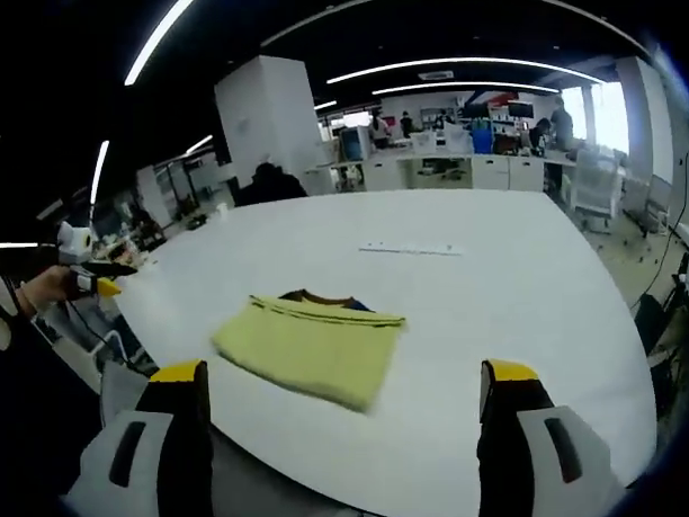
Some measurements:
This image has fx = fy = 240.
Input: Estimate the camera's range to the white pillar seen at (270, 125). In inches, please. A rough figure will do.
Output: About 103 in.
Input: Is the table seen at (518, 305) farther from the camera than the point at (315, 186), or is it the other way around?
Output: The point at (315, 186).
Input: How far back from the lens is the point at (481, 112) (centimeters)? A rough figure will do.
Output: About 430 cm.
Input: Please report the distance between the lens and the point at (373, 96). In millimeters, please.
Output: About 5463 mm.
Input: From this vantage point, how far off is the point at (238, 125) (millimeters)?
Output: About 2767 mm.
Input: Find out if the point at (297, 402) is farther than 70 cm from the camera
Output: No.
